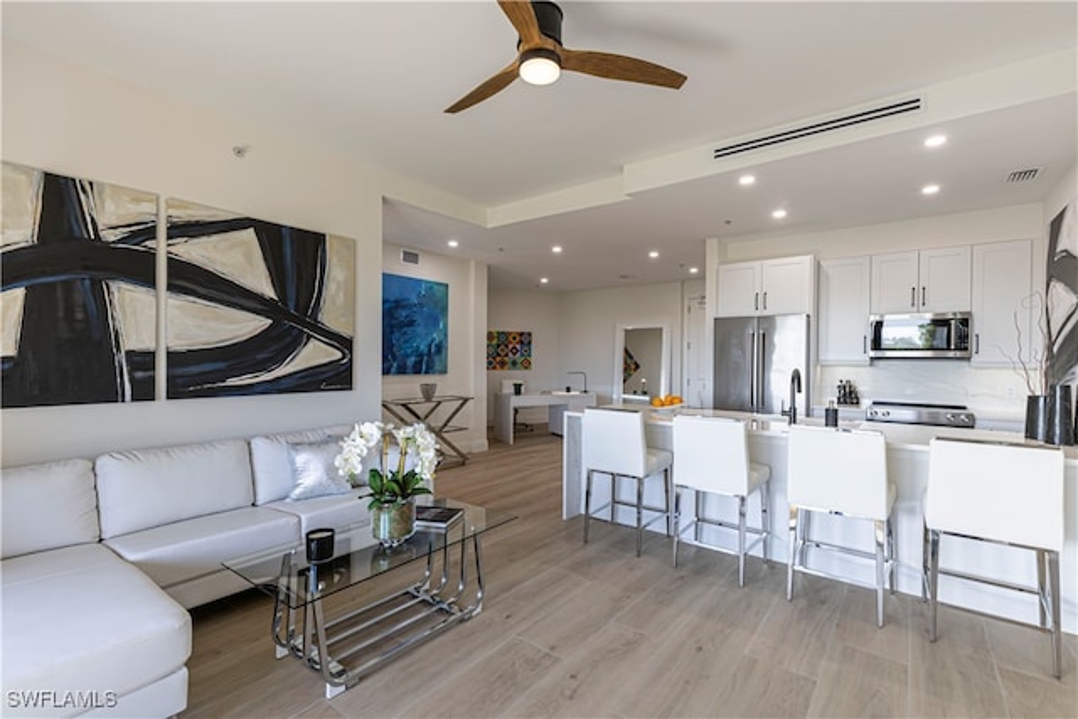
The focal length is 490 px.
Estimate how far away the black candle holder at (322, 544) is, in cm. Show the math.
Edges: (320, 528), (320, 563)
Real size ≈ 15.5 cm
Apparent size = 563 - 528 = 35 px
Distance = focal length * real size / apparent size = 490 * 15.5 / 35 = 217.0 cm
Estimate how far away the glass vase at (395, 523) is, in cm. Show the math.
Edges: (393, 502), (393, 547)
Real size ≈ 21.5 cm
Apparent size = 547 - 502 = 45 px
Distance = focal length * real size / apparent size = 490 * 21.5 / 45 = 234.1 cm
